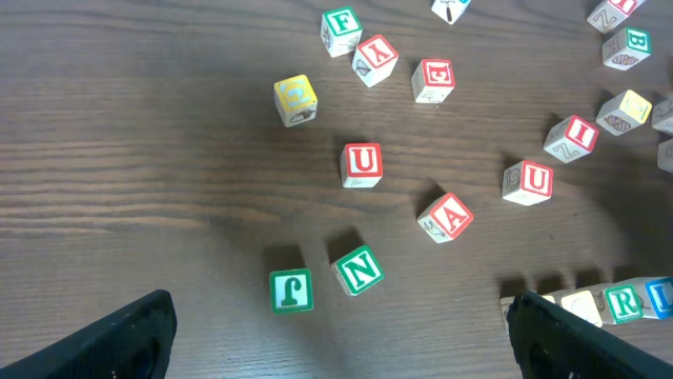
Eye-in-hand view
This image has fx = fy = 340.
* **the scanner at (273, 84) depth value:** no scanner in view
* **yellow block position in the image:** (296, 100)
